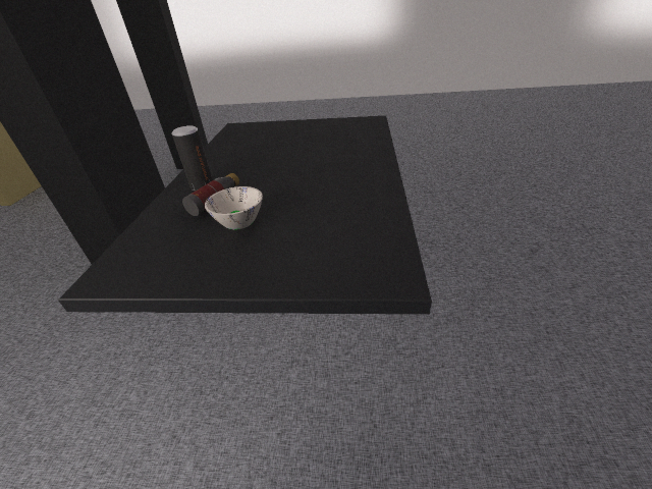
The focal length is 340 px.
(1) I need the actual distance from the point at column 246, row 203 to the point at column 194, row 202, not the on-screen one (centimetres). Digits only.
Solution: 9.8
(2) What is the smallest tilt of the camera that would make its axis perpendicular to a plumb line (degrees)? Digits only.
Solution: 37
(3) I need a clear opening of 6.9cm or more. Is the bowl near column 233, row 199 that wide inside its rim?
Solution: Yes.
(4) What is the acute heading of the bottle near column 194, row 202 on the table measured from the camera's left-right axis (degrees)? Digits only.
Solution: 61
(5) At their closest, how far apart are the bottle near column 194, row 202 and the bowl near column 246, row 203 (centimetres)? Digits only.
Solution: 3.3
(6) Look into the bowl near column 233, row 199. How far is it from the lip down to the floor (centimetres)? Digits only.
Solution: 3.9
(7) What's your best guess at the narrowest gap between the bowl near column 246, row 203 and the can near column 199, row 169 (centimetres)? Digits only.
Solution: 12.1
